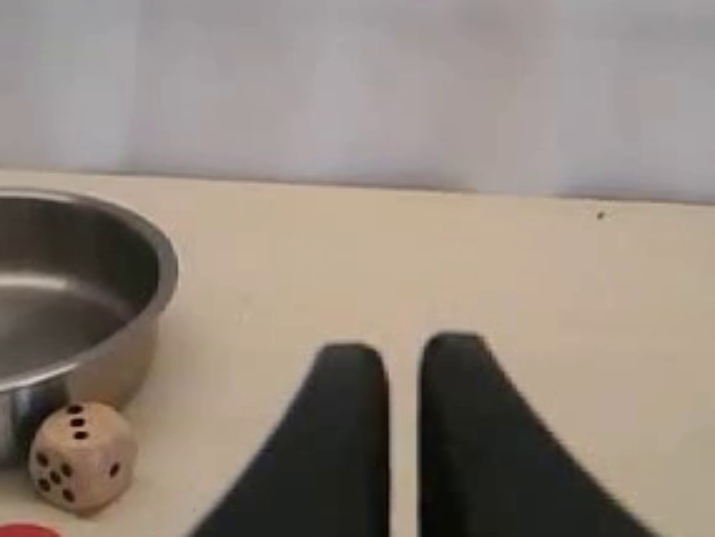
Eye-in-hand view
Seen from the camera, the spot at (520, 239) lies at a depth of 67.7 cm.
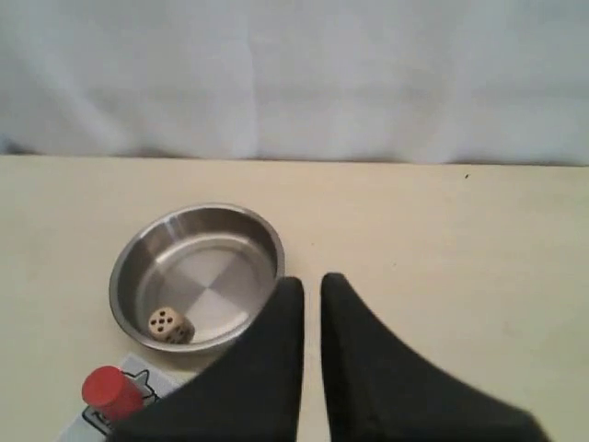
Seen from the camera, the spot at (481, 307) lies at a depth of 46.2 cm.
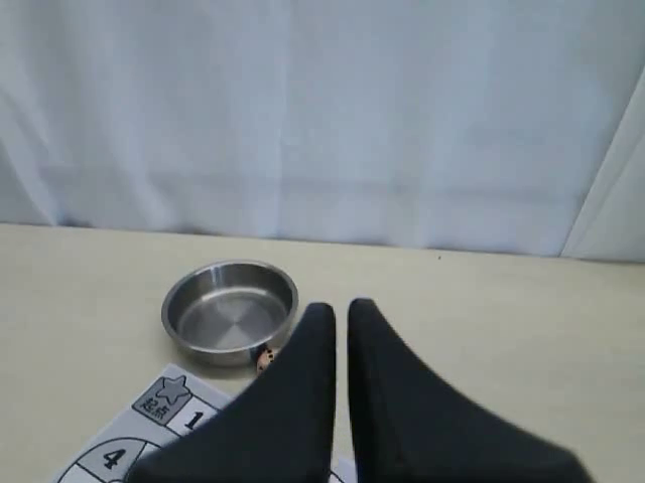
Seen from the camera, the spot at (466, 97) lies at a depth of 68.9 cm.
